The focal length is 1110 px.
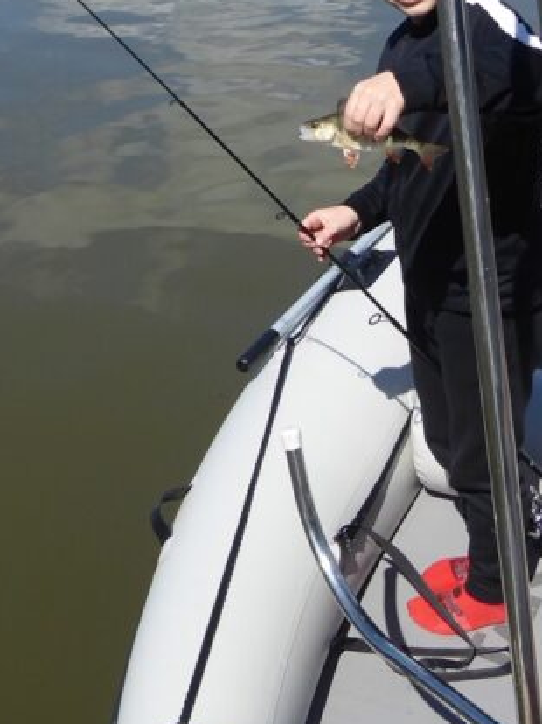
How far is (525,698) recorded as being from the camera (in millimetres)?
1487

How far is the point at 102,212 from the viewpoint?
5853mm

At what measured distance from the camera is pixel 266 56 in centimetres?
759

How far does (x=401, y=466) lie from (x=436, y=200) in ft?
3.79

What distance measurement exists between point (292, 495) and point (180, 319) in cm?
224

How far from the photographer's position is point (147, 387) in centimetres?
454

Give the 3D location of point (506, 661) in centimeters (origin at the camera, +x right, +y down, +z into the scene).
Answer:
(57, 71, 276)

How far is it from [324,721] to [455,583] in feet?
1.60

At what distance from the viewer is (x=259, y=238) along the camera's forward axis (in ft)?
18.0

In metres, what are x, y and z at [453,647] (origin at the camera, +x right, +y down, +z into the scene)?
(0.45, 0.68, 2.80)

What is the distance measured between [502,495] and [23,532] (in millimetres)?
2830

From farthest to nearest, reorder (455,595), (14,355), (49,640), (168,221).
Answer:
(168,221) > (14,355) > (49,640) > (455,595)

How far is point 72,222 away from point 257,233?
3.23ft

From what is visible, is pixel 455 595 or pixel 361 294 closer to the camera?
pixel 455 595

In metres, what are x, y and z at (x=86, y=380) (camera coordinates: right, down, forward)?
(-0.73, 0.06, 4.62)

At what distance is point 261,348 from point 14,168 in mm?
3653

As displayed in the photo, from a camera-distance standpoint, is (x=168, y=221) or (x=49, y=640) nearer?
(x=49, y=640)

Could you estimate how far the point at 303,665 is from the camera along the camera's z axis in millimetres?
2651

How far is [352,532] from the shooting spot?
295 centimetres

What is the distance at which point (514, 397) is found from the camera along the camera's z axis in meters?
2.43

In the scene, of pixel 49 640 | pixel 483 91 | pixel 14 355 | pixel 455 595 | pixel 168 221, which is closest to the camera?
pixel 483 91

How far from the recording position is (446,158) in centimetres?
219
